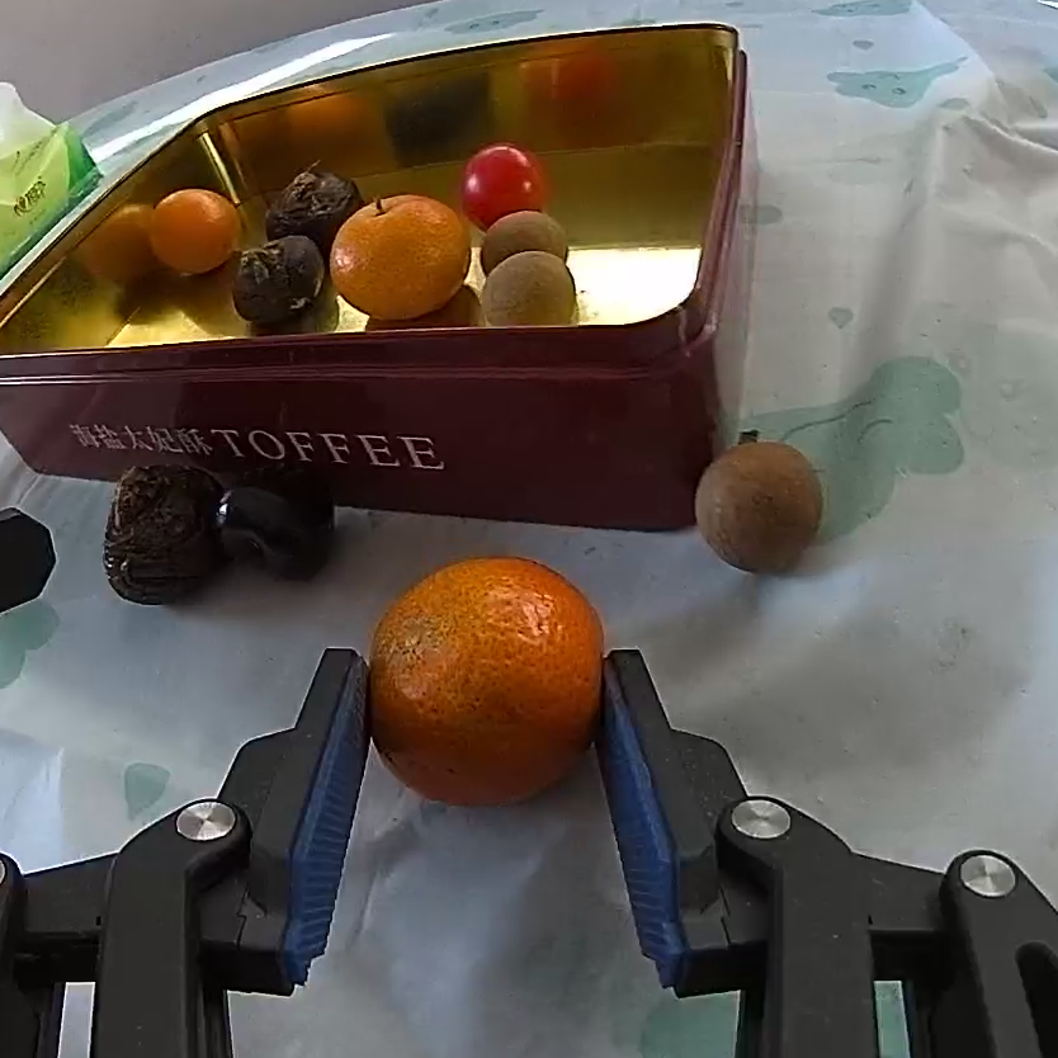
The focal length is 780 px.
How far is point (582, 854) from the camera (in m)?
0.115
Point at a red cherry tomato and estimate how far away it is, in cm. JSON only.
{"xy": [504, 180], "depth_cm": 23.2}
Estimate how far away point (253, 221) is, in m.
0.323
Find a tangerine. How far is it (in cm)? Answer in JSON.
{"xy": [483, 661], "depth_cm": 10.4}
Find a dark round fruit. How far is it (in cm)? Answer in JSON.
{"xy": [166, 547], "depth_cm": 16.9}
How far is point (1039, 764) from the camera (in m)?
0.094
